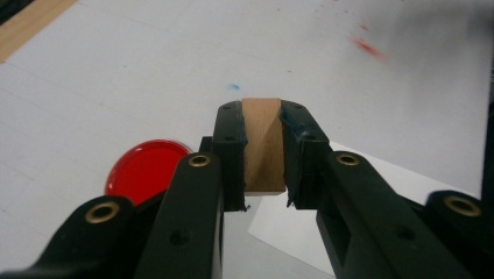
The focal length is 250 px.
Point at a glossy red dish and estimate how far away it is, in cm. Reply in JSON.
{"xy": [143, 170], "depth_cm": 20.8}
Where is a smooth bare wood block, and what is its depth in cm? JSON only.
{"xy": [263, 142], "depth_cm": 10.0}
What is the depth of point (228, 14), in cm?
31.3
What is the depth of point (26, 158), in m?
0.23
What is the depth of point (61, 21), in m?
0.33
